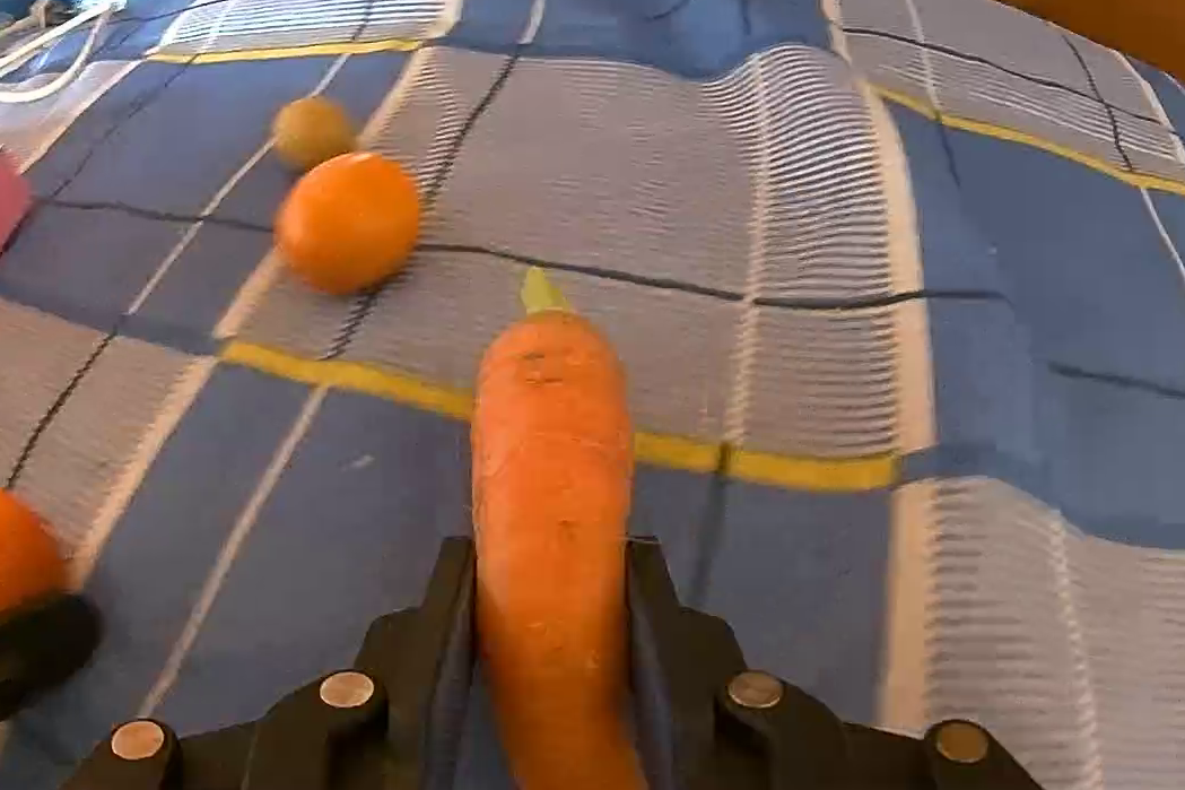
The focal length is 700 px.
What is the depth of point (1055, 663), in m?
0.096
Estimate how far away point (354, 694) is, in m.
0.074
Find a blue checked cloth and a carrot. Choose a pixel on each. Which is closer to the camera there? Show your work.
Blue checked cloth: at (1043, 406), depth ≈ 14.0 cm
Carrot: at (552, 432), depth ≈ 11.6 cm
Compare the depths: 11.6 < 14.0
Closer to the camera: carrot
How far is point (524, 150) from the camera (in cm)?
21.1
